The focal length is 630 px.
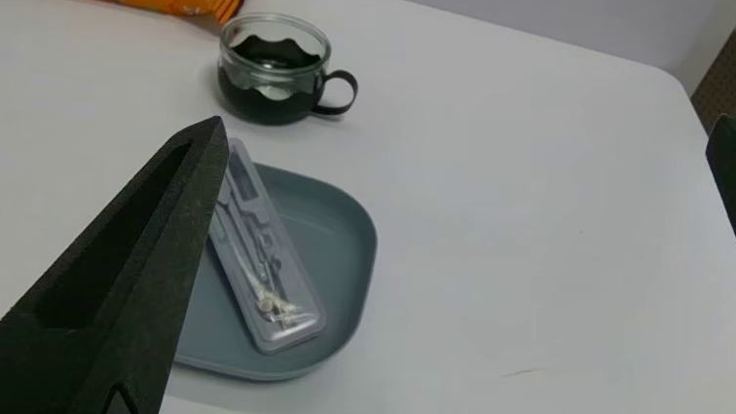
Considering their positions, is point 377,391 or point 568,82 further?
point 568,82

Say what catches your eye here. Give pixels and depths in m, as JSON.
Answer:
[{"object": "case", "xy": [265, 267], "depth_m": 0.328}, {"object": "dish", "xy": [343, 248], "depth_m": 0.366}]

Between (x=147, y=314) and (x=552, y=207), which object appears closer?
(x=147, y=314)

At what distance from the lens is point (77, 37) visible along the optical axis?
473 millimetres

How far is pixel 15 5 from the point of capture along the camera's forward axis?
48.6 cm

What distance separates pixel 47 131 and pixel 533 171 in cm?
32.8

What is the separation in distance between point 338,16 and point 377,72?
0.09 metres

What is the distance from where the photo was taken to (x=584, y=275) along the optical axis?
0.40 m

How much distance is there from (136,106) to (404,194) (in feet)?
0.62

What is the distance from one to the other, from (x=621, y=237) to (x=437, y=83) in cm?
19.7

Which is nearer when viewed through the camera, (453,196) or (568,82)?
(453,196)

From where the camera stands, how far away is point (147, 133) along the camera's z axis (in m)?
0.41

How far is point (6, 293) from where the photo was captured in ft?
1.04

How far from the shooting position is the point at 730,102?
0.94 metres

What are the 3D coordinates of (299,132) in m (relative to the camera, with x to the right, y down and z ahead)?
(-0.047, -0.052, 0.443)

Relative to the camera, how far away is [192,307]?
325 millimetres

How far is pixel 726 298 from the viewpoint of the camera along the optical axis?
408 millimetres

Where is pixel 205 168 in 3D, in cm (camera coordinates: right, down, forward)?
(-2.7, -0.7, 10.7)
